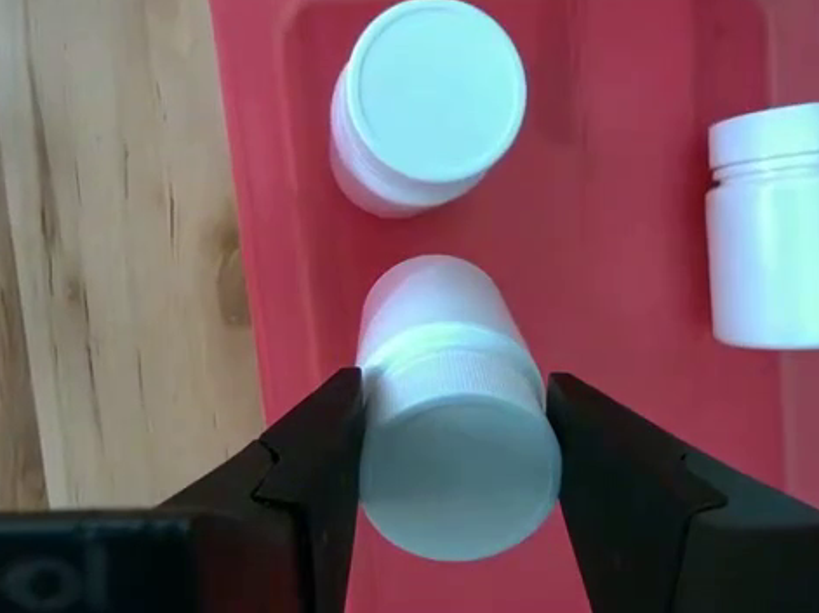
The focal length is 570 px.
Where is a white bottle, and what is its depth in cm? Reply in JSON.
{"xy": [785, 197], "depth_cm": 15.8}
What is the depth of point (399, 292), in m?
0.136
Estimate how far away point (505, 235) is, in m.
0.189
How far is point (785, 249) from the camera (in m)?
0.158
